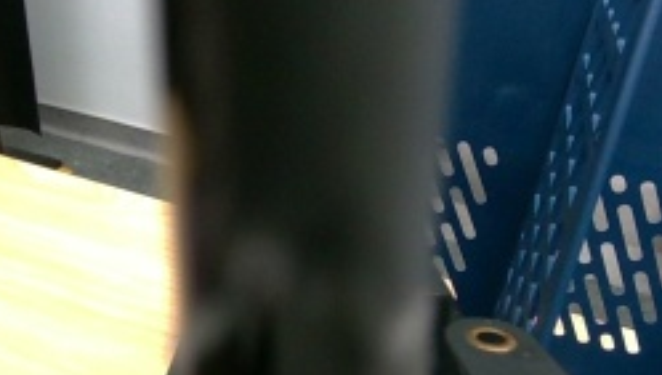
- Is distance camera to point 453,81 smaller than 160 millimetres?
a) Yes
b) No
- b
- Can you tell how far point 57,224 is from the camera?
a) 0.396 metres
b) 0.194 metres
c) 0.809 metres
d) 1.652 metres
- a
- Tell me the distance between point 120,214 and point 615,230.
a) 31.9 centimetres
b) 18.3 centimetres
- a
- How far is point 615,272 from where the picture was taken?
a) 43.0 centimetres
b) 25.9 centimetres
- b
